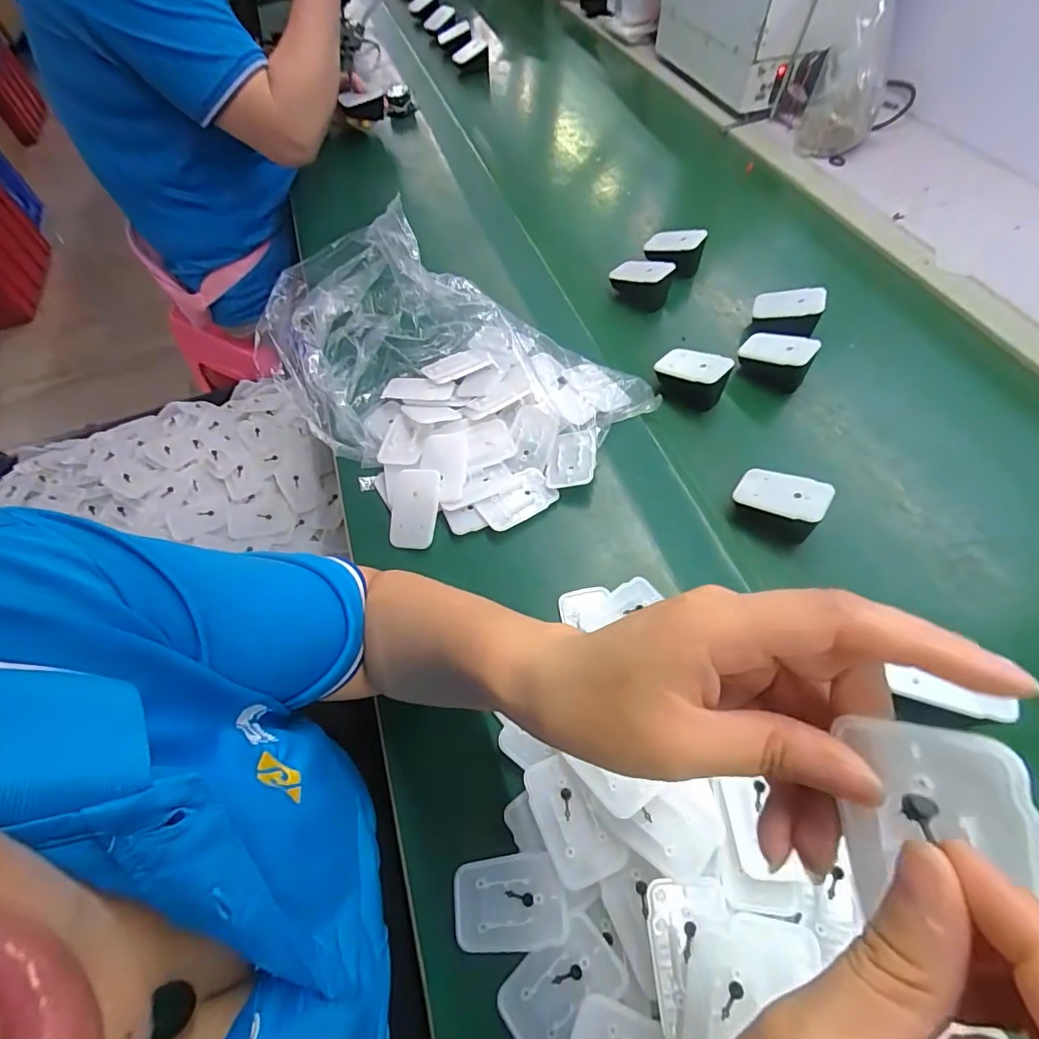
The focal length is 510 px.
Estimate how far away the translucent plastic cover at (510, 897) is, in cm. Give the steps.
Endpoints: (454, 904), (567, 904)
Real span ≈ 6.7 cm
Span in the image = 567 - 454 = 113 px
Distance = focal length × real span / span in the image = 510 × 6.7 / 113 = 30.2 cm
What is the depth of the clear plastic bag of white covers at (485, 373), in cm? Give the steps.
Endpoints: (355, 230), (549, 508)
Real span ≈ 33.1 cm
Span in the image = √((549 - 355)² + (508 - 230)²) = 339 px
Distance = focal length × real span / span in the image = 510 × 33.1 / 339 = 49.8 cm
